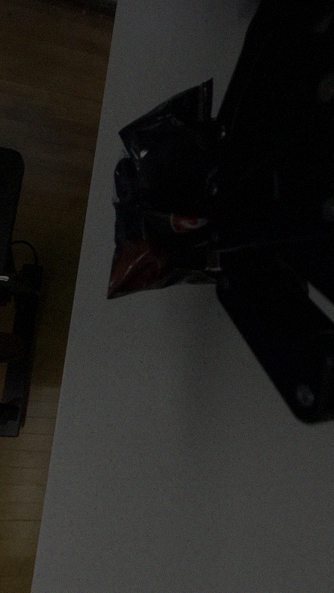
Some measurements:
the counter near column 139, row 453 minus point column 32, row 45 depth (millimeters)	-891
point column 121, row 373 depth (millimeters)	507
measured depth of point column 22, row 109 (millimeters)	1339
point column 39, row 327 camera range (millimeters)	1235
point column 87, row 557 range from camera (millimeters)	461
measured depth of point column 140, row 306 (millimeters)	528
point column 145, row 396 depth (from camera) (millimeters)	509
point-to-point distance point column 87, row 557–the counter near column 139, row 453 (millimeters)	147
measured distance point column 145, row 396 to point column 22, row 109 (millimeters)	1323
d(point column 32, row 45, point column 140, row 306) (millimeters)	1434
